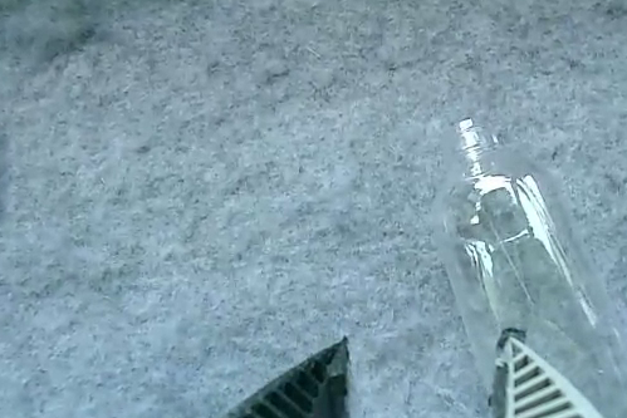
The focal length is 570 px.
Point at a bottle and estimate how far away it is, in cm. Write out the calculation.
Position in the image: (522, 276)
Edges: (465, 325), (590, 268)
Size in pixels = √((590 - 465)² + (325 - 268)²) = 137 px
Actual size ≈ 4.8 cm
Distance = focal length × actual size / size in pixels = 570 × 4.8 / 137 = 20.0 cm
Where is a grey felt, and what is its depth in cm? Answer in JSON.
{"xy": [220, 151], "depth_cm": 21.7}
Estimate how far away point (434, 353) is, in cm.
18.5
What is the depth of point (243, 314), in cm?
19.2
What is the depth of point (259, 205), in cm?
20.8
